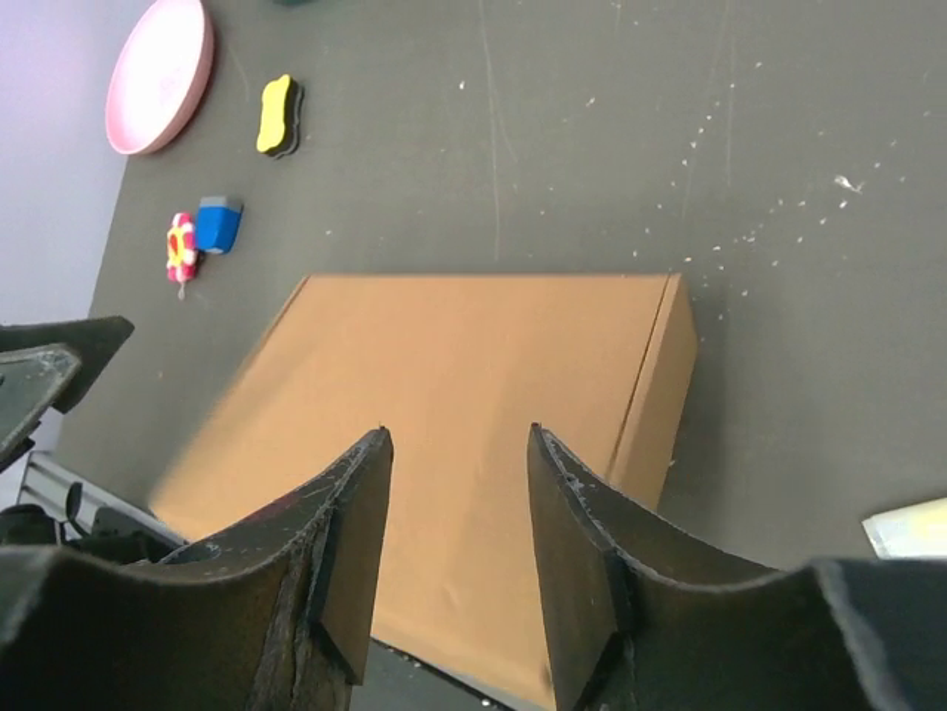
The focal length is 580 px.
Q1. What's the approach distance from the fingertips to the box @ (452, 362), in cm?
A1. 10.4 centimetres.

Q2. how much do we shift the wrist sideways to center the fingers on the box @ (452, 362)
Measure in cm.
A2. Left: 0.7 centimetres.

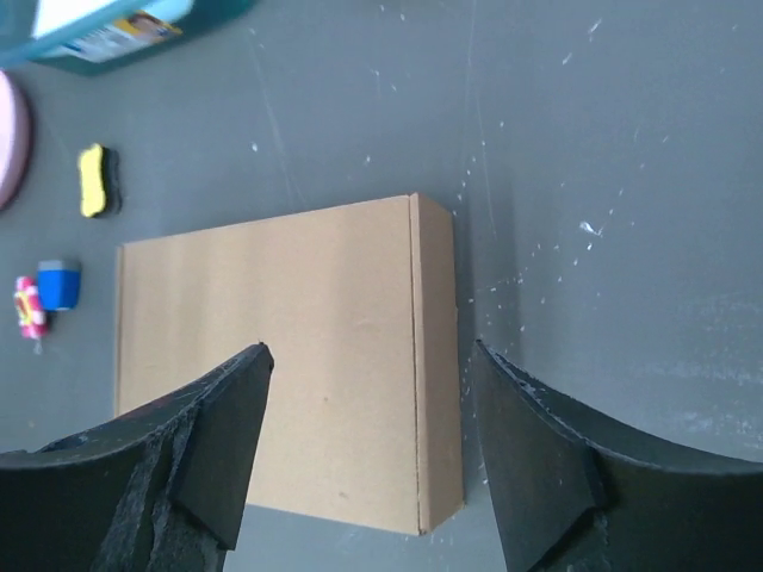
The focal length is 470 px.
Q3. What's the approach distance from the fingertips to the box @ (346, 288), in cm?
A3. 9.4 centimetres.

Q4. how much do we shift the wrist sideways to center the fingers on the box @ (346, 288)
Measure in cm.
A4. Left: 1.6 centimetres.

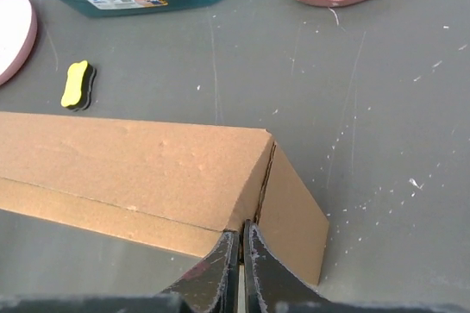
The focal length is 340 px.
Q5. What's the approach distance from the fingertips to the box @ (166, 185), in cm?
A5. 2.5 centimetres.

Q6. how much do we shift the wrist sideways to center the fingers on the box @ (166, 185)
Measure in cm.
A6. Left: 3.8 centimetres.

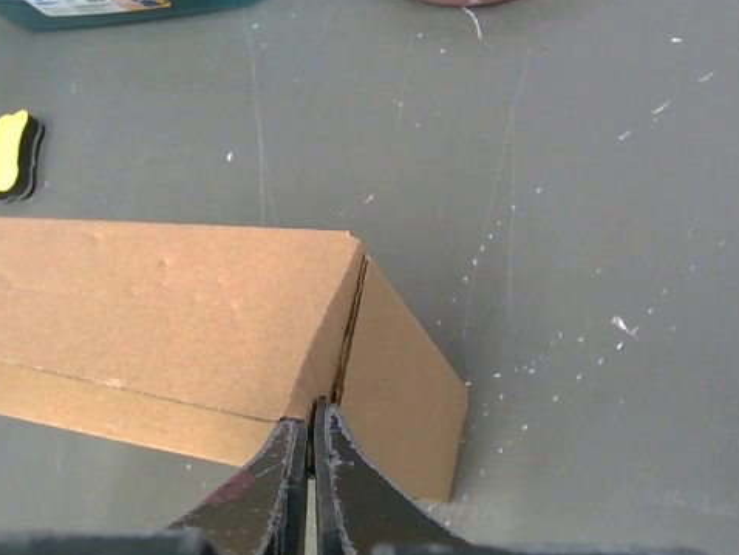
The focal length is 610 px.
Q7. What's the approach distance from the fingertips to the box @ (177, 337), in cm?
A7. 2.0 centimetres.

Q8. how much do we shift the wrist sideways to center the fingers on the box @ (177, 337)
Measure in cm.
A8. Left: 3.5 centimetres.

